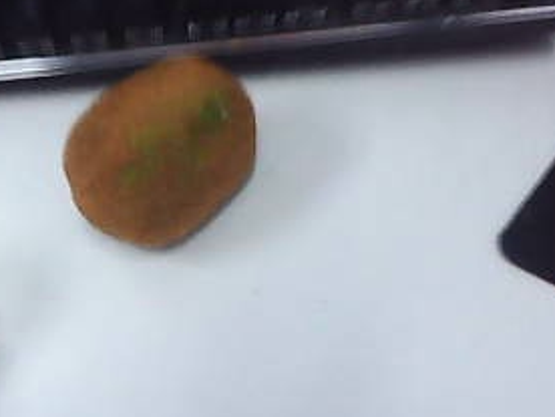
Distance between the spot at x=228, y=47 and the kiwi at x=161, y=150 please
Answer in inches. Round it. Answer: I'd say 3 in.
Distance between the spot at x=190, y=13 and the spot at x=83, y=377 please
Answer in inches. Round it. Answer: I'd say 6 in.
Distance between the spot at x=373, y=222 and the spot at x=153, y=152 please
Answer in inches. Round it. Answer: I'd say 3 in.
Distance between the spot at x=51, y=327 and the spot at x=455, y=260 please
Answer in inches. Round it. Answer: I'd say 5 in.
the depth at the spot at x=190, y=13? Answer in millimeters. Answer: I'd estimate 350 mm.
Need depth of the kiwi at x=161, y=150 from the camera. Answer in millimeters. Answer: I'd estimate 291 mm.
